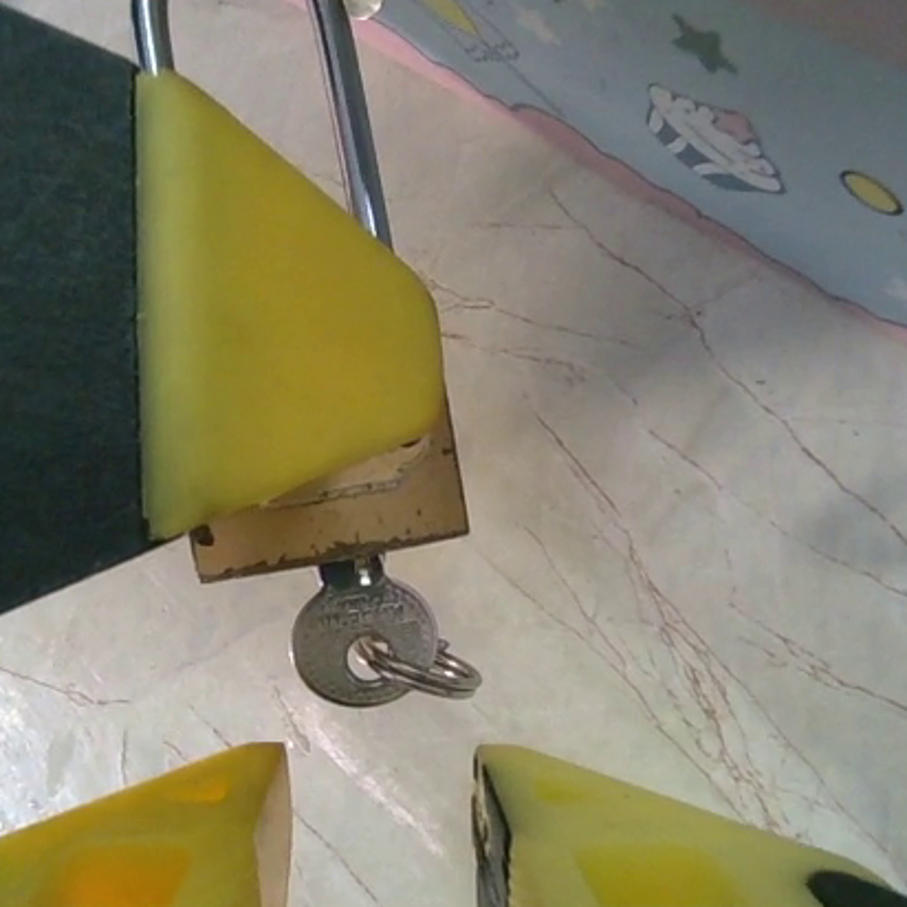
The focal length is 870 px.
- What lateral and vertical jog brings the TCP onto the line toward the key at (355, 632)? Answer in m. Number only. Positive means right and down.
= [-0.003, -0.014]
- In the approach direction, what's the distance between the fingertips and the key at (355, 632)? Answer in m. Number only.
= 0.008
